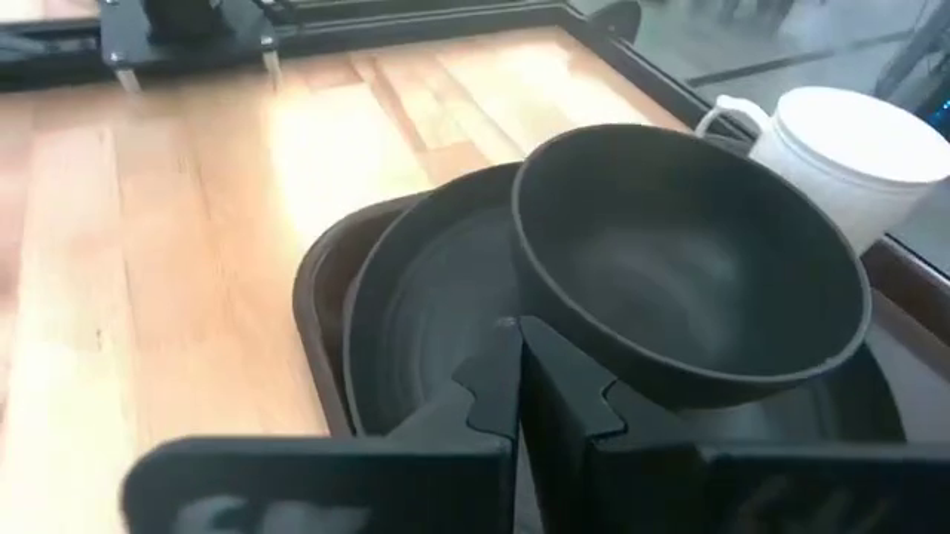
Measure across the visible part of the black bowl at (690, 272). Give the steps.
True size ~ 14.2 cm
Opposite edges: (530, 157), (830, 369)
Size in pixels = sqrt((830 - 530)**2 + (369 - 157)**2) = 367 px
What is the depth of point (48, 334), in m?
0.233
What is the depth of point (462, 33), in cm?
48.7
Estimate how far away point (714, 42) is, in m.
2.721
